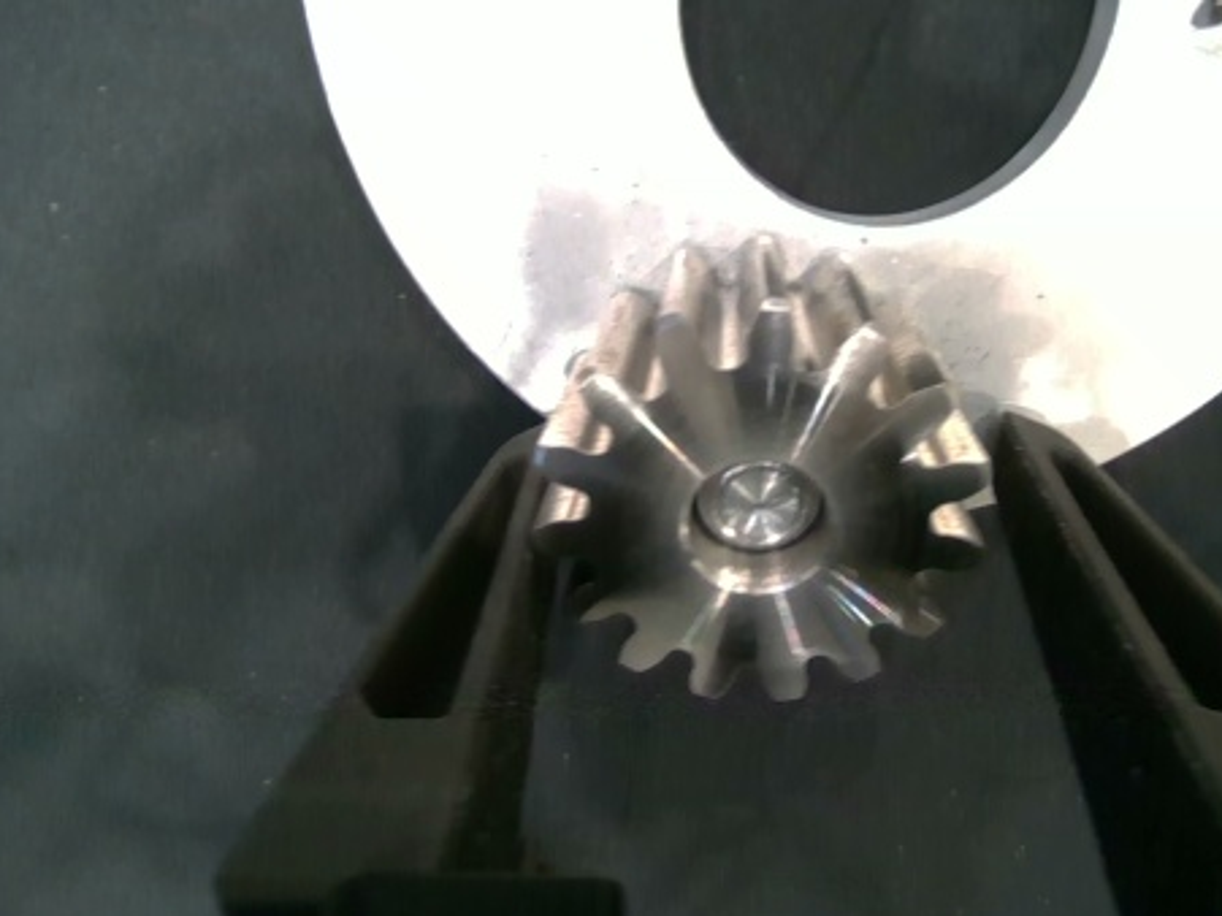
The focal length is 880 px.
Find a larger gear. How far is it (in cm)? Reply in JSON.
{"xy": [760, 459], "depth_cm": 9.5}
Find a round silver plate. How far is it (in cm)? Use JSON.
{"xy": [1123, 269], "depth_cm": 11.0}
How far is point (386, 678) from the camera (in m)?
0.08
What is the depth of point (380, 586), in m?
0.15
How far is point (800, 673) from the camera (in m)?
0.11
